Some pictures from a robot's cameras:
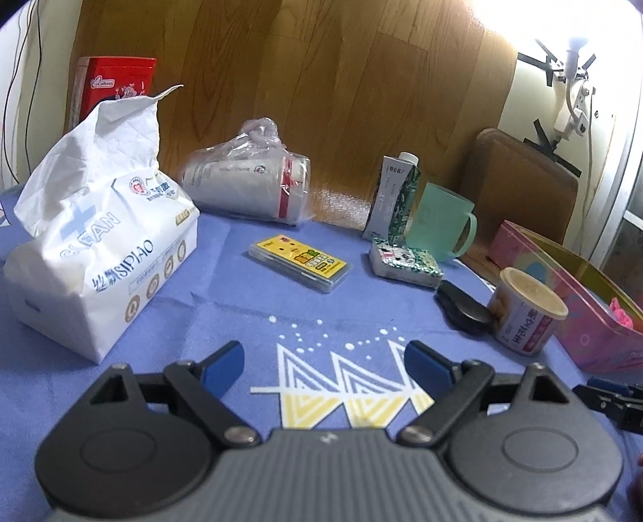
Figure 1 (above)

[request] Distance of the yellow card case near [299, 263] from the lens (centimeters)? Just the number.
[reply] 25.9
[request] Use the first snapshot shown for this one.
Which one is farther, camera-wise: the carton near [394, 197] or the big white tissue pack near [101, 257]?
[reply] carton
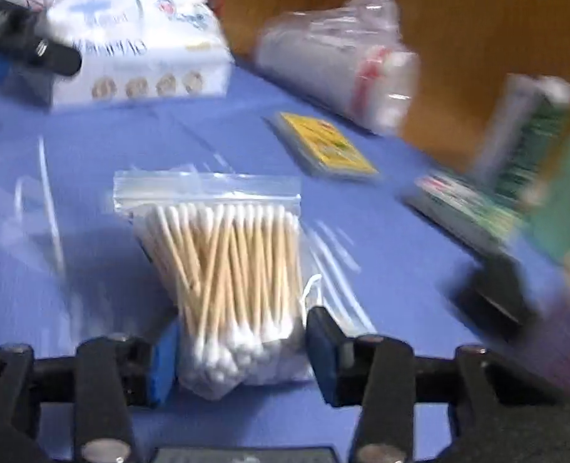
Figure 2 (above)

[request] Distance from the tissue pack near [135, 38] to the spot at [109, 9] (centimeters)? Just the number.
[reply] 3.2
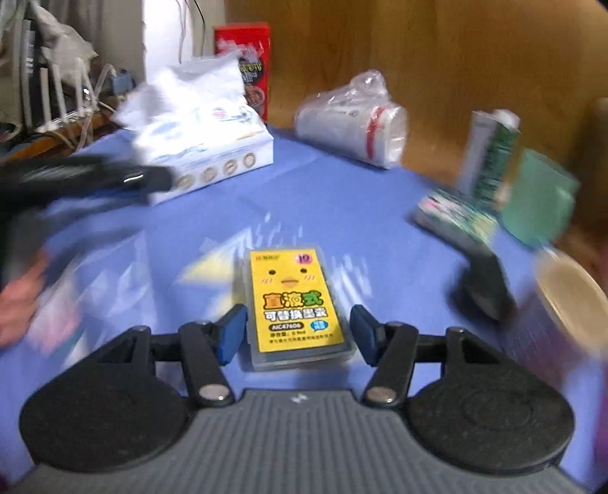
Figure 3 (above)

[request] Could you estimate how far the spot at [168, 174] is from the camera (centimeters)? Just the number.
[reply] 16.0
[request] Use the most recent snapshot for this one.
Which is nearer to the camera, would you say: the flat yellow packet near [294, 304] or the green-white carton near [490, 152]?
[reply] flat yellow packet
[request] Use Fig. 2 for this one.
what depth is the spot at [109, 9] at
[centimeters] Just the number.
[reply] 27.6
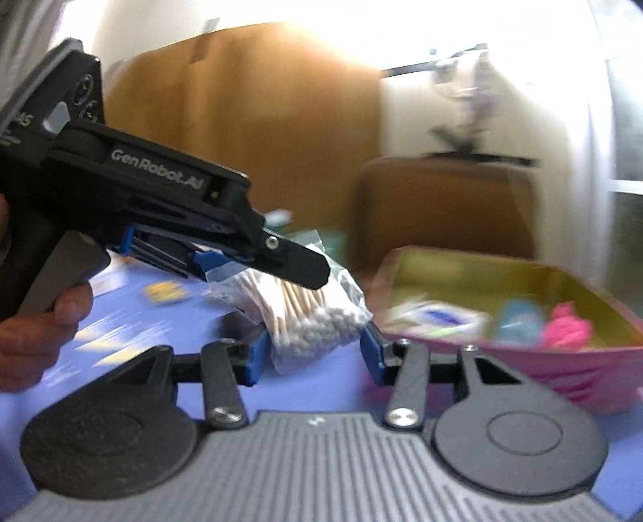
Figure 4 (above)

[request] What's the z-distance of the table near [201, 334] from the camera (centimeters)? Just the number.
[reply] 31.3
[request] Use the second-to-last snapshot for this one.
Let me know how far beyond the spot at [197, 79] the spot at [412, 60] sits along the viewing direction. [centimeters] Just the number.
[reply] 9.1
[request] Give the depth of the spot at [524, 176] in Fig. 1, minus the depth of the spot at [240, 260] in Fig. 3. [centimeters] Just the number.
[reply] 25.4
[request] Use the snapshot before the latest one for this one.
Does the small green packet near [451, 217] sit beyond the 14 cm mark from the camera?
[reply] Yes
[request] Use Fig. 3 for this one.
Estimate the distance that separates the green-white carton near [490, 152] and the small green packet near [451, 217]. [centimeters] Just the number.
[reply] 11.5
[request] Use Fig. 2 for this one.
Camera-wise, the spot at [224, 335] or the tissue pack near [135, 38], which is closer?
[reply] spot at [224, 335]
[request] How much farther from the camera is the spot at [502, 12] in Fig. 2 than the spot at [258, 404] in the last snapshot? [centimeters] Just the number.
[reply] 19.5
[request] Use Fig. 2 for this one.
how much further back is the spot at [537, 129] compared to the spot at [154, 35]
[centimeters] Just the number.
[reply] 5.3
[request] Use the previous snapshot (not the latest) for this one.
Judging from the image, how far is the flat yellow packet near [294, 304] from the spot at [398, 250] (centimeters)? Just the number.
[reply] 12.1
